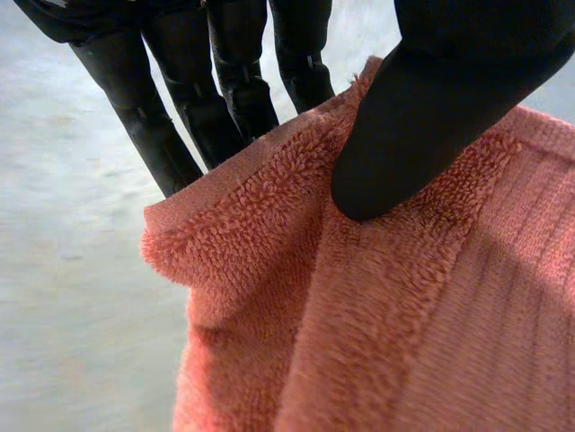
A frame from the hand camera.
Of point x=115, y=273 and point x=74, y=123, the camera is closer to point x=115, y=273.
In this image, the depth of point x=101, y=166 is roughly 66.2 centimeters.
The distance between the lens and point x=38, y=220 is 60.1 centimeters.
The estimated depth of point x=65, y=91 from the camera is 75.0 centimeters.
